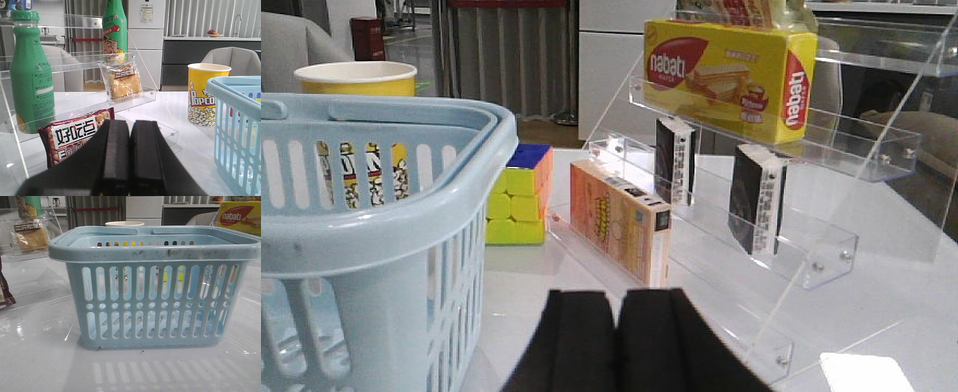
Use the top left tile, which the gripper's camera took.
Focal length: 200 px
<question>From end to end, how long is the green bottle seen at (32, 74)? I need it in mm.</question>
<answer>199</answer>
<question>which one closer to camera, the bread seen at (120, 80) or the maroon snack packet seen at (75, 137)?</question>
<answer>maroon snack packet</answer>
<question>need distance the bread seen at (120, 80) to the green bottle seen at (32, 74)
I need it in mm.</question>
<answer>211</answer>
